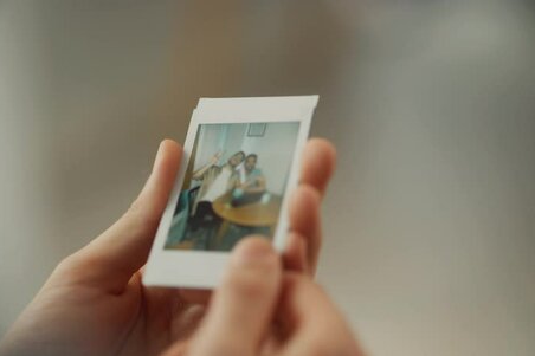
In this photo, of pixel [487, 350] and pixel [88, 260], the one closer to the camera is pixel [88, 260].
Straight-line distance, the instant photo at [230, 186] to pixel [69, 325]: 9 cm.
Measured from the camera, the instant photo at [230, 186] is 48 cm away.
